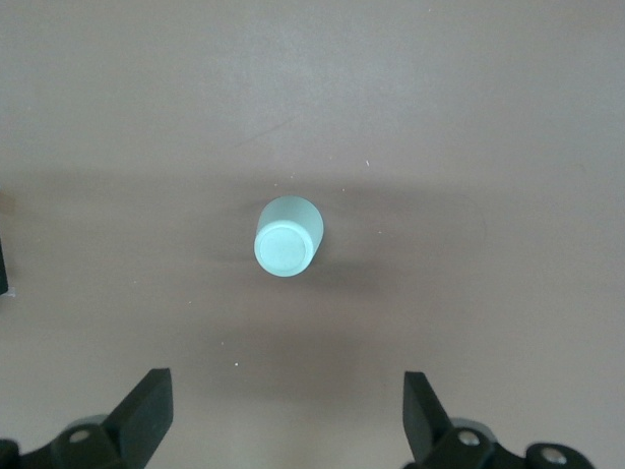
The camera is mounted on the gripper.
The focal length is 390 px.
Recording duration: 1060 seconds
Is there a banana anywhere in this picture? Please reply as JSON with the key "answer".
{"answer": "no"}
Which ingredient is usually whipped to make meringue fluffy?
Egg whites
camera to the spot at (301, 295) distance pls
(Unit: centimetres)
47.6 cm
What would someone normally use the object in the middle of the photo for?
It looks like a cup, which is normally used for holding drinks.
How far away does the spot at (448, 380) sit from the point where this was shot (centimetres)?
50.2 cm
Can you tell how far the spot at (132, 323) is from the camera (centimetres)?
49.3 cm
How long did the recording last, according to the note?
1060 seconds
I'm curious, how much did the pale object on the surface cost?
I can't tell its price from the photo.
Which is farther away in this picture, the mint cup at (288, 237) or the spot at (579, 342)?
the spot at (579, 342)
